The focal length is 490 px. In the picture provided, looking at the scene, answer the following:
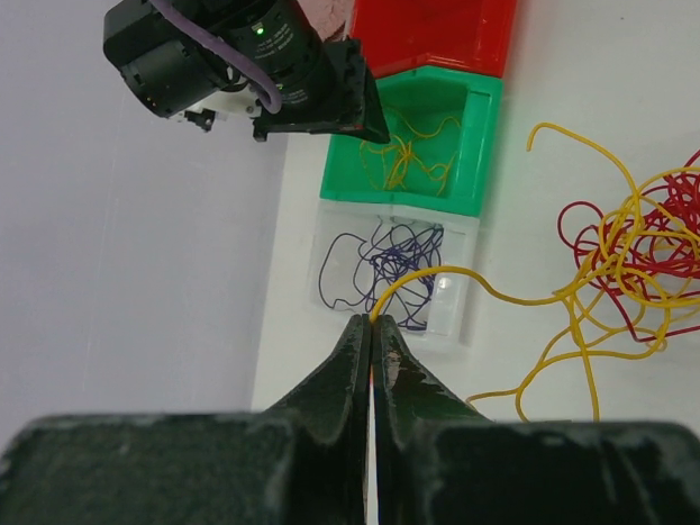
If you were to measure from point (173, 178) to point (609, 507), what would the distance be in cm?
75.1

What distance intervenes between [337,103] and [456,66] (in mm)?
110

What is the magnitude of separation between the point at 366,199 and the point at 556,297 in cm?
19.2

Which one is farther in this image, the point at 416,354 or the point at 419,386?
the point at 416,354

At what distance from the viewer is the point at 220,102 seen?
396mm

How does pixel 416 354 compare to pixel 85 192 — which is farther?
pixel 85 192

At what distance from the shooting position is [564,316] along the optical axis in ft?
1.196

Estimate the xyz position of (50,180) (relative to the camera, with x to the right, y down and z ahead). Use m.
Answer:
(-0.378, -0.104, 0.632)

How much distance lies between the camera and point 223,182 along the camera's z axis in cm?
75.6

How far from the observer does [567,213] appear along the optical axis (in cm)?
37.1

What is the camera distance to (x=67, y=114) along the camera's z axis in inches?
25.17

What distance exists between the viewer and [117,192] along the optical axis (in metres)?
0.676

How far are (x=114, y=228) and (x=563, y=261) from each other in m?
0.576

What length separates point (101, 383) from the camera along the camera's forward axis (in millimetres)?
676

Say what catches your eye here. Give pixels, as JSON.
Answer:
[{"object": "yellow cable", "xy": [525, 298]}]

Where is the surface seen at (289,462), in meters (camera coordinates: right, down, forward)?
(-0.004, 0.014, 0.034)

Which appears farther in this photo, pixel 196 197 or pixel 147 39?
pixel 196 197

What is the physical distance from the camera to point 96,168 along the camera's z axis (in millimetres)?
660
